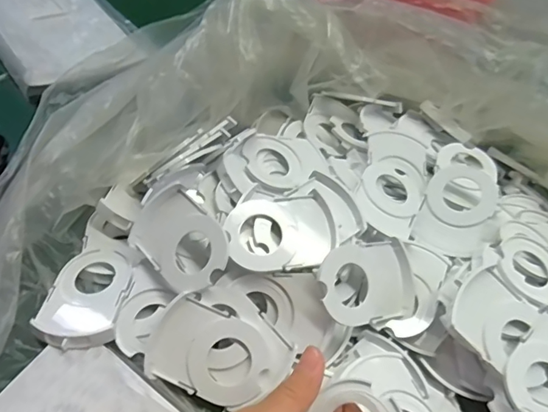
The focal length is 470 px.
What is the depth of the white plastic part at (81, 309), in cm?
34.2
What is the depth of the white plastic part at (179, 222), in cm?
33.7
